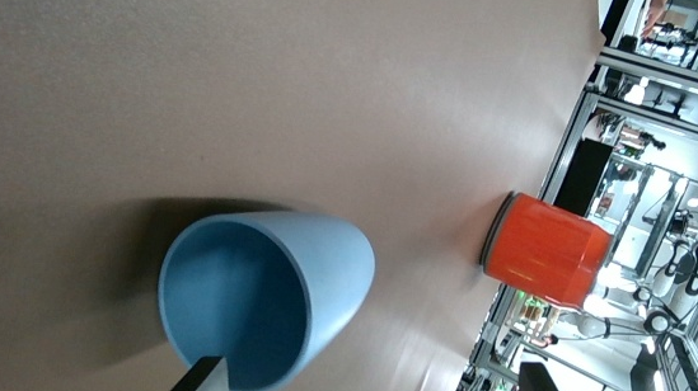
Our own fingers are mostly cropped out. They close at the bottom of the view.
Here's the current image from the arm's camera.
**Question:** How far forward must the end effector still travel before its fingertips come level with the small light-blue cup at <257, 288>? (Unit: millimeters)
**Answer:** The small light-blue cup at <257, 288> is 103mm ahead.

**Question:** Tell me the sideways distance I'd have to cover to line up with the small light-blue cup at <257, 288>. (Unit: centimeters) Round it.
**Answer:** 7cm to the left, approximately.

